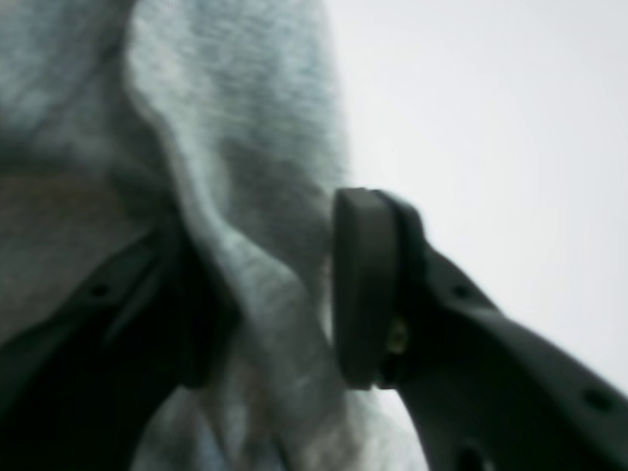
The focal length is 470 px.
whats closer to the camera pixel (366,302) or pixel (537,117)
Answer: pixel (366,302)
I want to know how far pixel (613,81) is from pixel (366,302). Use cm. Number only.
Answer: 14.8
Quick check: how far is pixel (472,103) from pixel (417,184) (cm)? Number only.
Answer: 3.4
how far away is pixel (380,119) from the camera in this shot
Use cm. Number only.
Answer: 13.5
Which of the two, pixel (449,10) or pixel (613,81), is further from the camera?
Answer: pixel (613,81)
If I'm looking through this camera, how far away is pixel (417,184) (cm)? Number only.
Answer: 13.8
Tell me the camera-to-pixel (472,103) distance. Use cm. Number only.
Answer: 14.9
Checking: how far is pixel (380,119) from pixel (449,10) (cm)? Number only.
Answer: 4.6
